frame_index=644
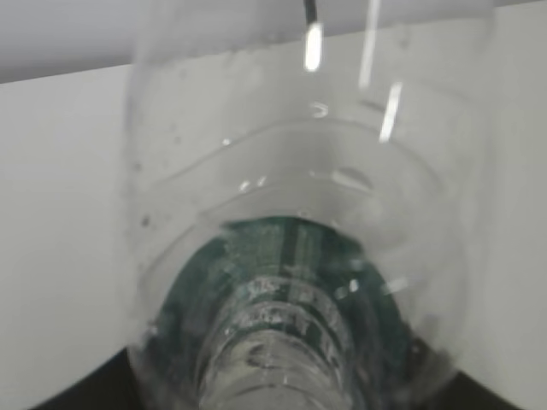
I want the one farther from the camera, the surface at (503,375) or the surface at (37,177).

The surface at (37,177).

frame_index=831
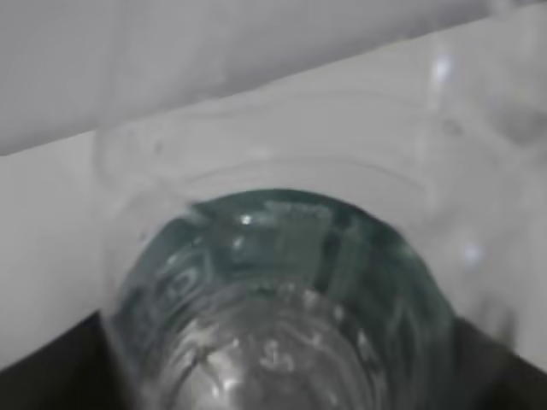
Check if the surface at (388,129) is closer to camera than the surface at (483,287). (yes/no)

No.

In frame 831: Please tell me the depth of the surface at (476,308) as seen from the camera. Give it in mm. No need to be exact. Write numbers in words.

One hundred eighty-seven millimetres.

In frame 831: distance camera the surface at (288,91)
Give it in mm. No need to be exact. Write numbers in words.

Three hundred thirty-three millimetres.

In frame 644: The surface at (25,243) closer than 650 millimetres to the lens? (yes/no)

Yes.

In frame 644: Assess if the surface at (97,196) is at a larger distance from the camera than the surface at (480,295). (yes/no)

Yes.

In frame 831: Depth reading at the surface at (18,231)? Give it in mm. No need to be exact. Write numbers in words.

One hundred ninety-four millimetres.

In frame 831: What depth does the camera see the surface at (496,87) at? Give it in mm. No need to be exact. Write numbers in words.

Three hundred seventy-four millimetres.

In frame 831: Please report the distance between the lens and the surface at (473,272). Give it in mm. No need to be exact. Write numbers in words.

Two hundred four millimetres.

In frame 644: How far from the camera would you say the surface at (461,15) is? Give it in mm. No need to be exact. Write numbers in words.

Three hundred twelve millimetres.

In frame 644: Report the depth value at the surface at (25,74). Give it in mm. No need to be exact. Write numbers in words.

Three hundred sixty millimetres.

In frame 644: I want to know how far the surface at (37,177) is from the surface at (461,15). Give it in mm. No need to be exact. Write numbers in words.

Three hundred twenty-eight millimetres.

